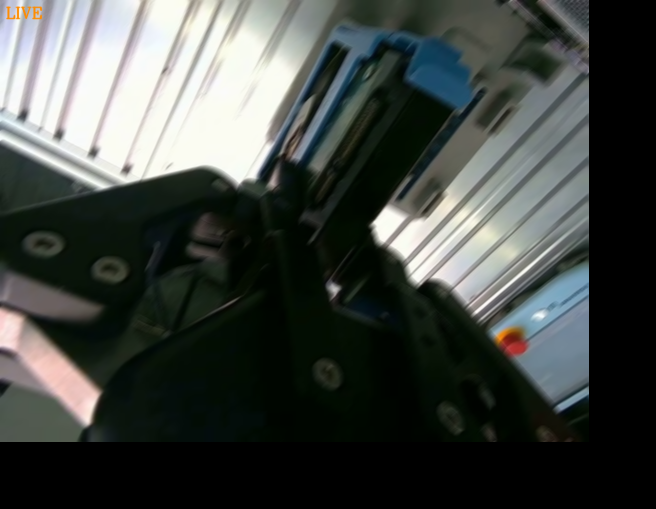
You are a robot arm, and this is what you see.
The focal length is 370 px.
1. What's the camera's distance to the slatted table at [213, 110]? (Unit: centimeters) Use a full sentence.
The z-distance from the camera to the slatted table at [213, 110] is 39.1 centimeters.
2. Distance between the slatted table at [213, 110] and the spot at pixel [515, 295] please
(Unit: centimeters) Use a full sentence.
The vector from the slatted table at [213, 110] to the spot at pixel [515, 295] has a length of 46.3 centimeters.
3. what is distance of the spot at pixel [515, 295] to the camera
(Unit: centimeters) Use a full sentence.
The camera depth at the spot at pixel [515, 295] is 49.8 centimeters.
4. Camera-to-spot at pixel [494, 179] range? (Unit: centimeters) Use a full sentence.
The camera depth at the spot at pixel [494, 179] is 42.0 centimeters.
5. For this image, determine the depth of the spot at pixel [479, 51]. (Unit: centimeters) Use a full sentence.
Along the camera's viewing axis, the spot at pixel [479, 51] is 22.3 centimeters out.
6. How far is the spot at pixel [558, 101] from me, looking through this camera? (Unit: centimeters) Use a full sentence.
The spot at pixel [558, 101] is at a depth of 37.5 centimeters.
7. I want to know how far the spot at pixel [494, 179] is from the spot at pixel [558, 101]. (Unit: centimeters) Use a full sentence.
The real-world distance between the spot at pixel [494, 179] and the spot at pixel [558, 101] is approximately 9.8 centimeters.
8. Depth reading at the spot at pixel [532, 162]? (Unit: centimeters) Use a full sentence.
The camera is separated from the spot at pixel [532, 162] by 40.9 centimeters.
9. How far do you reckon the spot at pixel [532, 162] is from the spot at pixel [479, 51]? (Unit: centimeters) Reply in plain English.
Straight-line distance, the spot at pixel [532, 162] to the spot at pixel [479, 51]: 24.6 centimeters.
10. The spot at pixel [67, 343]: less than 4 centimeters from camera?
no
